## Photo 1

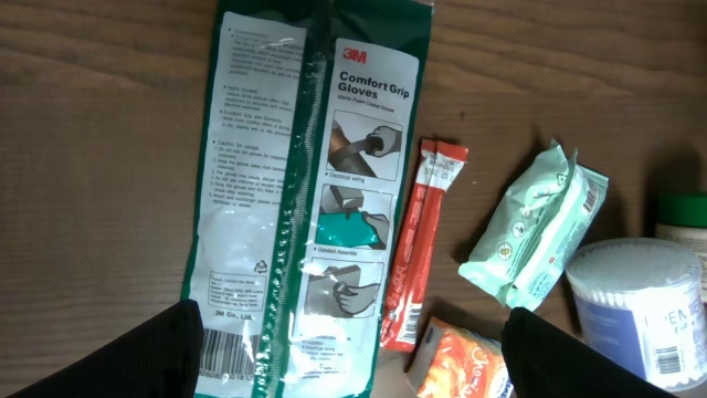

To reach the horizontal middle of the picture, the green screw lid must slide left.
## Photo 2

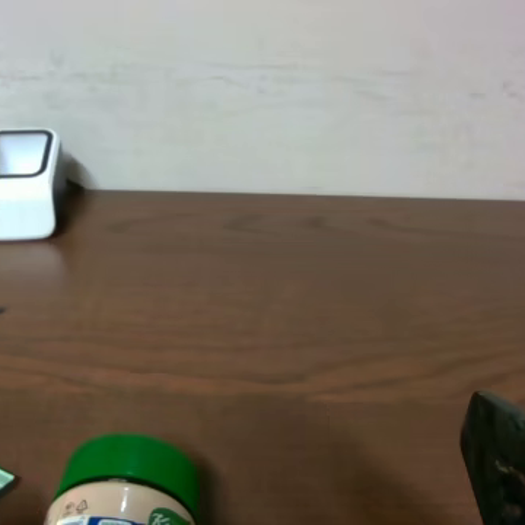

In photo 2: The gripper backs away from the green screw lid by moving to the right.
